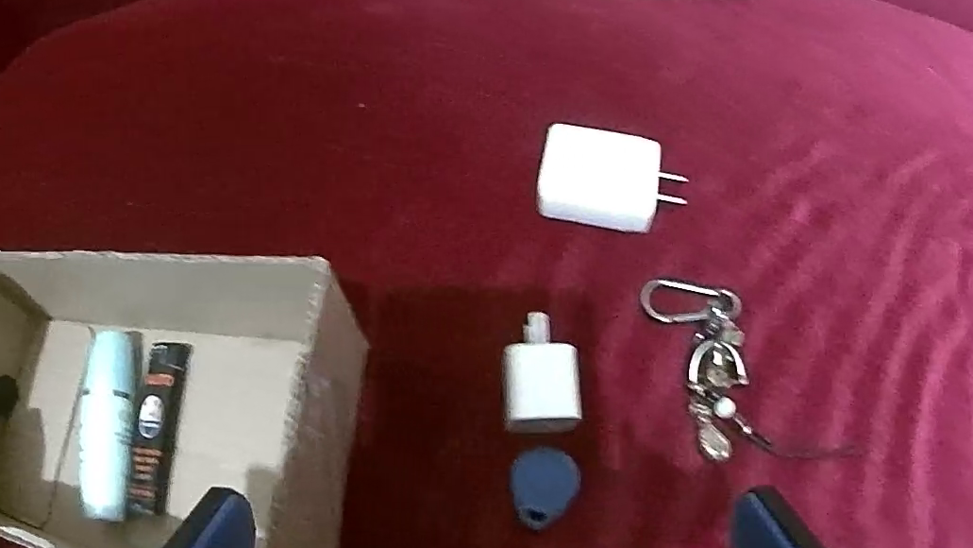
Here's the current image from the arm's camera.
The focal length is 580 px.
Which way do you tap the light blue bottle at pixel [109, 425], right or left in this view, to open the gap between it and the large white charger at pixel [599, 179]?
left
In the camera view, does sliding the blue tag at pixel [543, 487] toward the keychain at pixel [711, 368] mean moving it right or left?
right
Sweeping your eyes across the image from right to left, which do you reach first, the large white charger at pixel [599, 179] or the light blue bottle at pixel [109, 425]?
the large white charger
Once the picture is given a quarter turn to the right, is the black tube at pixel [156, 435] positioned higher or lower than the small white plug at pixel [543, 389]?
higher
